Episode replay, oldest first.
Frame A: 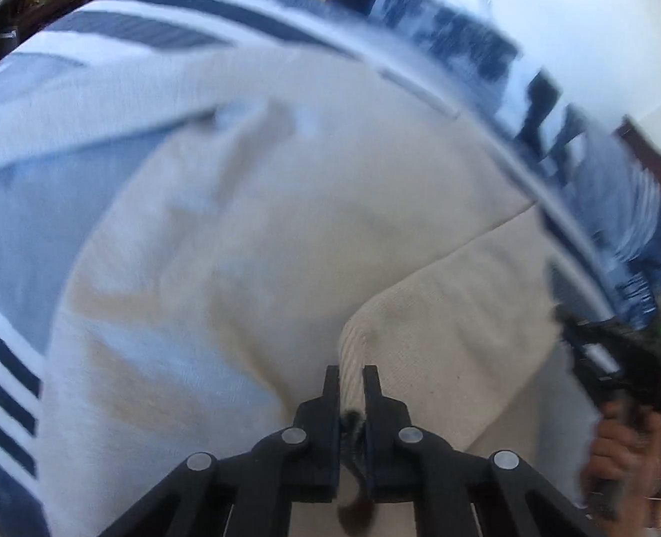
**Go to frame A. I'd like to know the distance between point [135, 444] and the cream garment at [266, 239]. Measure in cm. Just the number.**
15.8

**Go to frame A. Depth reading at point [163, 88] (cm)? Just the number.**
23.0

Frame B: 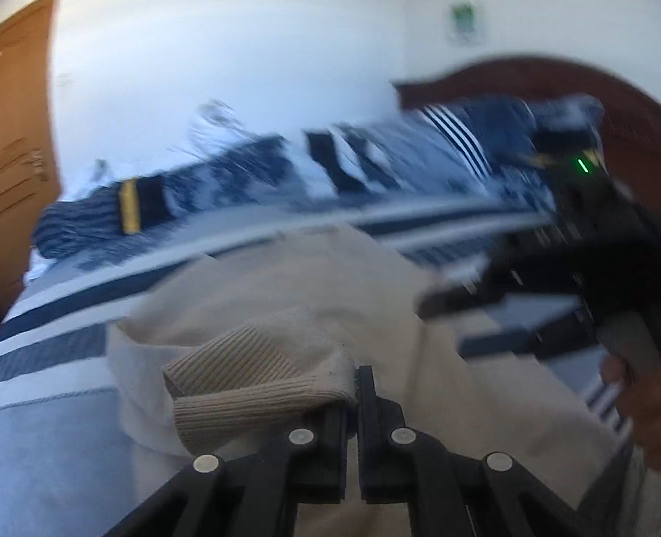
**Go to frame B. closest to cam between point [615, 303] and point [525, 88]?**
point [615, 303]

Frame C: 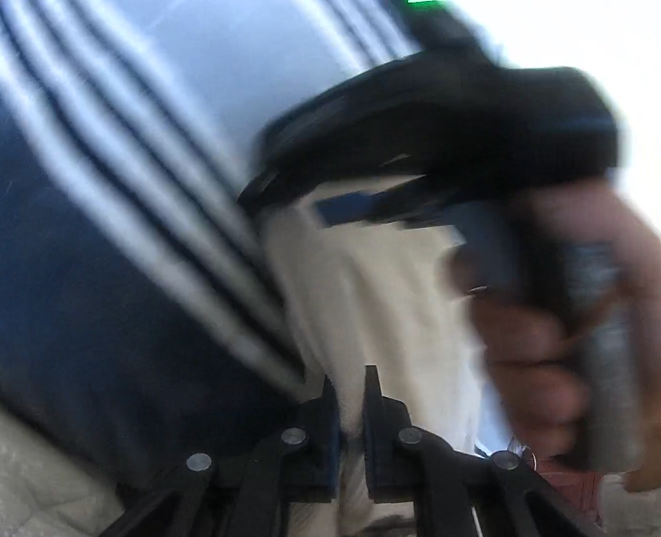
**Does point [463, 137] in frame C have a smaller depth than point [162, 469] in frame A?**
yes

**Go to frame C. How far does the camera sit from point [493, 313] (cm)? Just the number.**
9.8

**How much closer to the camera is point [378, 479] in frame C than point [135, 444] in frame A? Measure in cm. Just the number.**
5.5

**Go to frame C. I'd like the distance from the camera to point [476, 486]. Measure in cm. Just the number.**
5.6

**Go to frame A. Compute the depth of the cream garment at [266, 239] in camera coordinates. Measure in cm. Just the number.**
21.5

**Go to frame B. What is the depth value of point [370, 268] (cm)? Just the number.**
46.9

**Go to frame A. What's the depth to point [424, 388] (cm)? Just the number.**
19.5

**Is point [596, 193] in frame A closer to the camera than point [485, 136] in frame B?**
yes

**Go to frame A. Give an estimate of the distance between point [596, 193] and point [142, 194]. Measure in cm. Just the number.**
89.4

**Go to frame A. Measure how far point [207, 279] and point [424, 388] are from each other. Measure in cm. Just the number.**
16.3

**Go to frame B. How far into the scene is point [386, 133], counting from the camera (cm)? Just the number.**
84.9

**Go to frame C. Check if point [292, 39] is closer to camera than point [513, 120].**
no

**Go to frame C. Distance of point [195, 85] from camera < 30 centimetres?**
yes

